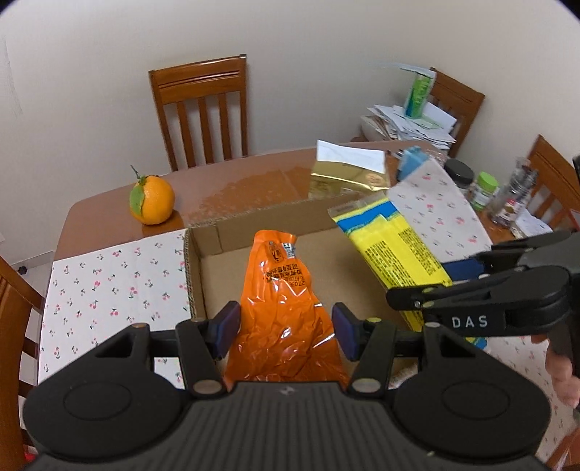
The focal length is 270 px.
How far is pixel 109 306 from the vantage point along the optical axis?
32.1 centimetres

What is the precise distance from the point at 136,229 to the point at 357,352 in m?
0.438

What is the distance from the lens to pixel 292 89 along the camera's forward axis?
109.1 centimetres

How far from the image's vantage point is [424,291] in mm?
162

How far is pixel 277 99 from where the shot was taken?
1.111 metres

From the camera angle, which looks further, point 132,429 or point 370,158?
point 370,158

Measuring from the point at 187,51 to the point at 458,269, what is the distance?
1128mm

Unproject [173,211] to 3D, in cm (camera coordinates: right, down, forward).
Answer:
(-20.4, -5.7, 45.3)

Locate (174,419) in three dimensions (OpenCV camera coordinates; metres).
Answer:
(-0.025, 0.038, 0.046)

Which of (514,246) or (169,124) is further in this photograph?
(169,124)

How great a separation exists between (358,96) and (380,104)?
154mm

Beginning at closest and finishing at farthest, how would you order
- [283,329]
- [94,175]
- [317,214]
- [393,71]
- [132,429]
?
[132,429], [283,329], [317,214], [94,175], [393,71]

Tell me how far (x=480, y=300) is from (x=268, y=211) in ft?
0.923

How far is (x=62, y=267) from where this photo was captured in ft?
1.163

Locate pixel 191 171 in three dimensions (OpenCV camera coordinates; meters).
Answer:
(-0.203, -0.152, 0.535)

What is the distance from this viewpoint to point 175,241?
406 millimetres

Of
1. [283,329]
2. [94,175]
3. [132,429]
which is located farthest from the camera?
[94,175]

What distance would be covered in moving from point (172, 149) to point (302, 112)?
2.066 ft

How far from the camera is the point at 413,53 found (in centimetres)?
105.2

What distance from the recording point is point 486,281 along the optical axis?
0.122 m

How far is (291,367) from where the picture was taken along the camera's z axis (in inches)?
4.93

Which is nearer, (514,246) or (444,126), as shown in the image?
(514,246)

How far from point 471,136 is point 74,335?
161.5 centimetres
